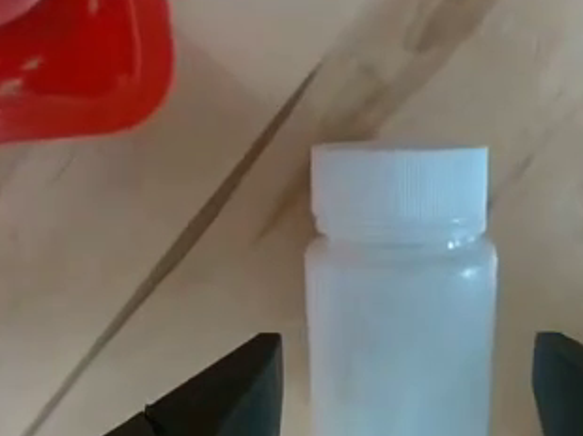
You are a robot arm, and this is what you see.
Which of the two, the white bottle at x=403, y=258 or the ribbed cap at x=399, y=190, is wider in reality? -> The white bottle.
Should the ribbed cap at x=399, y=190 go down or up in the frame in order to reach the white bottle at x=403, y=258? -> Down.
